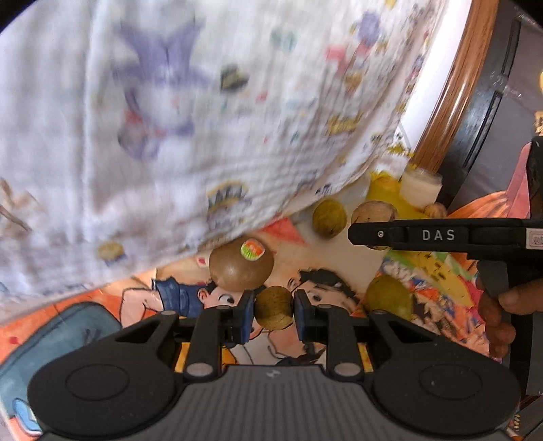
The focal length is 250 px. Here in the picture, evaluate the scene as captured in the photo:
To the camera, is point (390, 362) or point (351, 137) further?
point (351, 137)

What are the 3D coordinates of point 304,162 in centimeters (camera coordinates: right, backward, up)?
(2.6, -20.8, 6.2)

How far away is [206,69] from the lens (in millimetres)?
92

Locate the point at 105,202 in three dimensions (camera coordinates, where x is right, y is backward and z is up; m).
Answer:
(-0.076, -0.095, 0.015)

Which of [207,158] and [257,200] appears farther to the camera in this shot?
[257,200]

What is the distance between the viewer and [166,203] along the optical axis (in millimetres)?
123

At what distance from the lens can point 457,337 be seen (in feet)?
0.96

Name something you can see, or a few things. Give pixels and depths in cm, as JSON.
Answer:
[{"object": "small brown fruit", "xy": [273, 307], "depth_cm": 13.0}, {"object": "sticker", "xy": [253, 249], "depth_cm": 22.0}, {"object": "printed white cloth", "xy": [170, 136], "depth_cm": 10.2}, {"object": "cartoon-printed mat", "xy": [143, 305], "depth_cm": 17.5}]

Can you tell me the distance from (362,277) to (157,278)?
0.27 m

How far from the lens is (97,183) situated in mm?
87

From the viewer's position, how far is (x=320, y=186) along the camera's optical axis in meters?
0.33

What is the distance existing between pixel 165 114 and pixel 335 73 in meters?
0.13

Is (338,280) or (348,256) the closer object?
(338,280)

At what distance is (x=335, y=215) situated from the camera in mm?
365

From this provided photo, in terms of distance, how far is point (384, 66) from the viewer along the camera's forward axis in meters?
0.20

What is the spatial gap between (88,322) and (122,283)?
0.05 m

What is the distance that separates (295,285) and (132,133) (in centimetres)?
22.7

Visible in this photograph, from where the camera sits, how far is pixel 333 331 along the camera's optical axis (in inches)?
3.14
